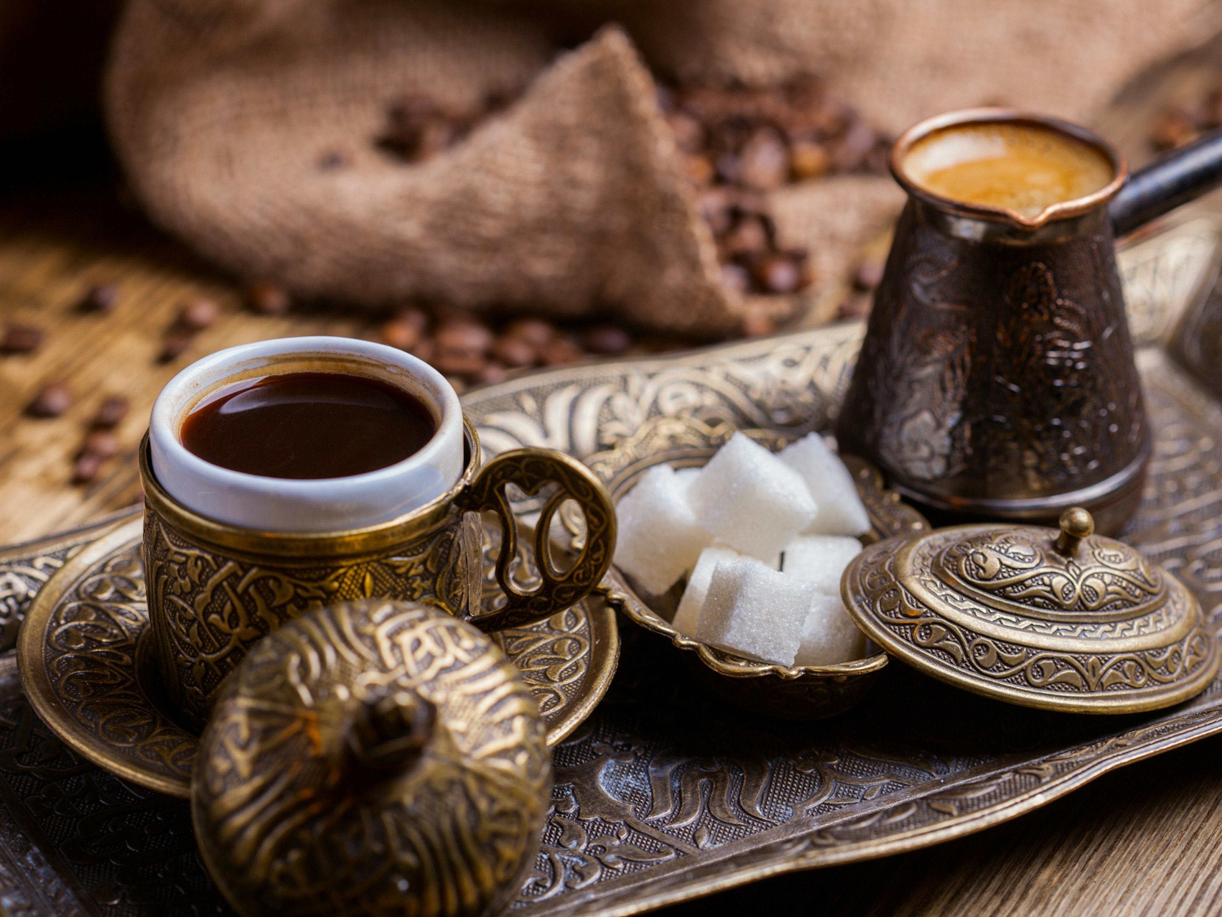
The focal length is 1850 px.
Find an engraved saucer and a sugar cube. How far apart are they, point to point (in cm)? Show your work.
Engraved saucer: pixel (125, 680), depth ≈ 35.7 cm
Sugar cube: pixel (750, 499), depth ≈ 38.9 cm
Offset in the image plane ≈ 12.8 cm
Depth offset = 38.9 - 35.7 = 3.2 cm
Straight-line distance = sqrt(offset in the image plane^2 + depth offset^2) = sqrt(12.8^2 + 3.2^2) = 13.2 cm
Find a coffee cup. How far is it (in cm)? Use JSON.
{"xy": [334, 521], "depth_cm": 32.3}
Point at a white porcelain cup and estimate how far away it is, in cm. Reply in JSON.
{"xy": [305, 494], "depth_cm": 31.8}
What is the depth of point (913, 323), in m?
0.418
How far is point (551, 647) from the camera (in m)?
0.370
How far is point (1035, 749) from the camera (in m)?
0.373
